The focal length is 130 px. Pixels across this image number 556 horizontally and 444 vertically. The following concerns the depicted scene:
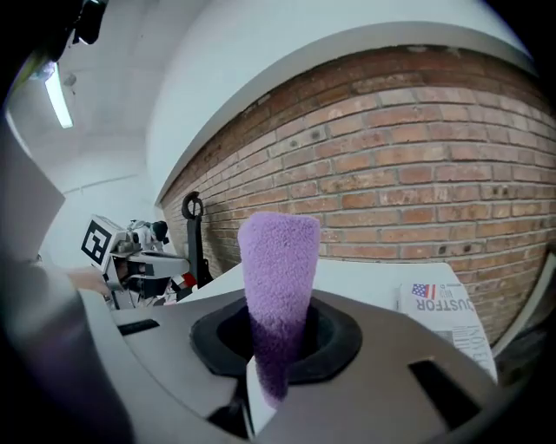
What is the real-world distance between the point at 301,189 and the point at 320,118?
10.19 inches

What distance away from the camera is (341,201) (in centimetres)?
40.7

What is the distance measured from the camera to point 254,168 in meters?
0.571

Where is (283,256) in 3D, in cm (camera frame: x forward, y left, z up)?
(6.0, -0.2, -1.7)

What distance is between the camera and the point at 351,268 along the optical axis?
15.61 inches

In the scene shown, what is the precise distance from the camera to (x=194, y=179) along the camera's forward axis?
95.1cm

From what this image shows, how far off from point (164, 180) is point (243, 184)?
1145mm

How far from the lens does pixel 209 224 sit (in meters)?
0.964

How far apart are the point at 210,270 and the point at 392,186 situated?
5.145ft

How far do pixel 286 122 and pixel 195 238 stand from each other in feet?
2.195

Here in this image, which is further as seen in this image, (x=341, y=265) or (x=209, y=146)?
(x=209, y=146)

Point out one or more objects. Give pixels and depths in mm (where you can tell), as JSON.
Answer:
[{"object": "purple fuzzy cloth", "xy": [278, 260], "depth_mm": 60}, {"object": "long white ceiling tube lamp", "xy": [60, 99]}]

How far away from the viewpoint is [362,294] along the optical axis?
280 mm

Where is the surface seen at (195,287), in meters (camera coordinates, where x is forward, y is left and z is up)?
(0.837, 0.641, -0.511)

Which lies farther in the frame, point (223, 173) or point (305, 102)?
point (223, 173)

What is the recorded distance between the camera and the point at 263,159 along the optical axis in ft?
1.745

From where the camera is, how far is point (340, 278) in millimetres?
367

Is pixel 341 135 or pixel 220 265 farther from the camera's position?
pixel 220 265
